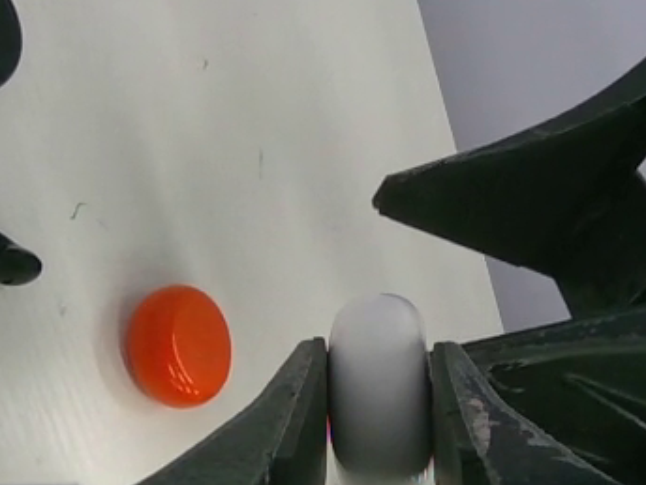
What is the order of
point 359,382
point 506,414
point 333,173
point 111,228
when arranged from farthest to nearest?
point 333,173 > point 111,228 > point 359,382 > point 506,414

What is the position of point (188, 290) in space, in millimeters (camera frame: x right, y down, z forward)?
(-53, 19, 302)

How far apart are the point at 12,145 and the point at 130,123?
63 millimetres

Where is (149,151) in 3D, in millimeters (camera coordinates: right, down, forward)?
(-74, -39, 324)

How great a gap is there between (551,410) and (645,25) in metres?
0.626

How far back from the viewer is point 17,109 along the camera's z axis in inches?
10.50

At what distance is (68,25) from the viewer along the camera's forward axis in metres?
0.298

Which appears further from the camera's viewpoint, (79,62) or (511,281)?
(511,281)

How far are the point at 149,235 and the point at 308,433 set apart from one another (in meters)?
0.221

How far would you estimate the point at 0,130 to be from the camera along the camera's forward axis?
10.20 inches

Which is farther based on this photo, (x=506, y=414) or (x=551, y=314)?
(x=551, y=314)

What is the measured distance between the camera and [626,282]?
229 millimetres

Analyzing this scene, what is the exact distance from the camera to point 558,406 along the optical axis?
171 millimetres

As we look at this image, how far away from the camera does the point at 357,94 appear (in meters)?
0.533

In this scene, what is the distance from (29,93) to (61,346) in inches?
3.60

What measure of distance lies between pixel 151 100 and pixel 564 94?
0.522 meters

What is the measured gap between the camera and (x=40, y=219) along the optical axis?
265mm

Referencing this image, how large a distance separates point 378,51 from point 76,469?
0.426 metres

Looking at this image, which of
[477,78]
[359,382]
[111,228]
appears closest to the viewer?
[359,382]

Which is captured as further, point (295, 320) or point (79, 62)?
point (295, 320)

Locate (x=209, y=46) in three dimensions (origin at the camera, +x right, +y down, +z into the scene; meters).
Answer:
(-0.057, -0.099, 0.380)

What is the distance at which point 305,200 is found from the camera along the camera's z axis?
1.429 ft

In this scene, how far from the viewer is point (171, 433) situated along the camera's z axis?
29.9 cm
